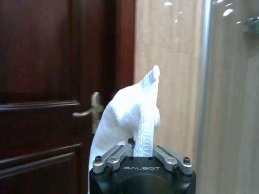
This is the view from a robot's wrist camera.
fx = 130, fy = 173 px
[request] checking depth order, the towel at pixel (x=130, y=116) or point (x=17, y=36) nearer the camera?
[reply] The towel at pixel (x=130, y=116)
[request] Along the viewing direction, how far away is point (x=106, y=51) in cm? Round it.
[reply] Roughly 56 cm
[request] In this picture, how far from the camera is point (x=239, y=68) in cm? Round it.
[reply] Roughly 116 cm
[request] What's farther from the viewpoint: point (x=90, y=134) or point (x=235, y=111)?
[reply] Point (x=235, y=111)
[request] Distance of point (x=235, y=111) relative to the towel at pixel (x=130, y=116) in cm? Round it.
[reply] Roughly 139 cm
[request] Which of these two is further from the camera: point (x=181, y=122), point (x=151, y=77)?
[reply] Point (x=181, y=122)
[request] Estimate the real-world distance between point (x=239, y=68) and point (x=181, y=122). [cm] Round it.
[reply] Roughly 84 cm
